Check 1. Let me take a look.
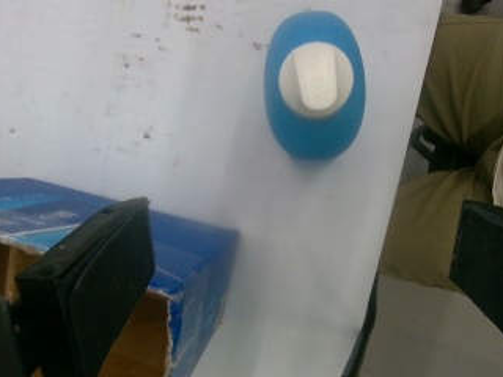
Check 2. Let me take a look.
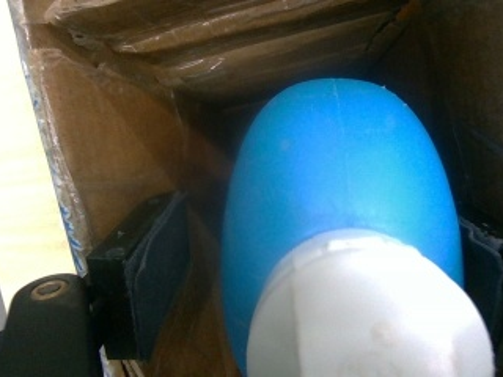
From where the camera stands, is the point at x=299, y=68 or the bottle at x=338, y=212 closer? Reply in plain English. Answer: The nearer one is the bottle at x=338, y=212.
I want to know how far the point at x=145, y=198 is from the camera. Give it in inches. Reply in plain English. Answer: 3.7 inches, roughly.
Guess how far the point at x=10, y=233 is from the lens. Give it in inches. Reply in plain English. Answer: Roughly 11.5 inches.
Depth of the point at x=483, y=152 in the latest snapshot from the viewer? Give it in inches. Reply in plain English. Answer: The depth is 3.2 inches.
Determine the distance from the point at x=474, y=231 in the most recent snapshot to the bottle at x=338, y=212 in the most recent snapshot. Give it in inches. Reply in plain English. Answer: 1.2 inches or so.
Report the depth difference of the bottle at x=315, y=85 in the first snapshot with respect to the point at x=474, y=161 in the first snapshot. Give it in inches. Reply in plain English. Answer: Roughly -13.8 inches.
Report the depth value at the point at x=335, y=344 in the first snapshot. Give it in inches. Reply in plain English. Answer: The camera is 13.5 inches from the point at x=335, y=344 in the first snapshot.
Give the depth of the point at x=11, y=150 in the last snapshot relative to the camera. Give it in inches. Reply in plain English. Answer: Looks like 11.1 inches.
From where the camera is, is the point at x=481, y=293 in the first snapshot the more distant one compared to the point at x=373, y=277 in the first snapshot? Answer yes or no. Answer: No
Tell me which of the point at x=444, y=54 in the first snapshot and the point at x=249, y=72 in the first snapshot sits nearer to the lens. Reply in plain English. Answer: The point at x=249, y=72 in the first snapshot is the nearer one.
